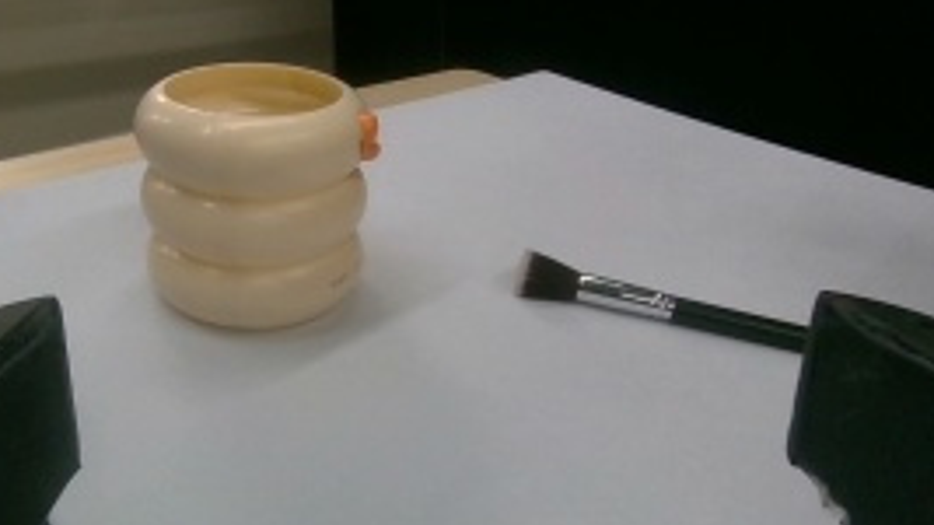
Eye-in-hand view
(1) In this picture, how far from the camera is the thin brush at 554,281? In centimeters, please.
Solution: about 37.5 cm
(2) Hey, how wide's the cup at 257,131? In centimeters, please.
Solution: about 9.7 cm
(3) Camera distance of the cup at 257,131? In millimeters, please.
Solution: about 297 mm
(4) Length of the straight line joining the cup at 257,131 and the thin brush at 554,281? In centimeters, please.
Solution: about 16.8 cm
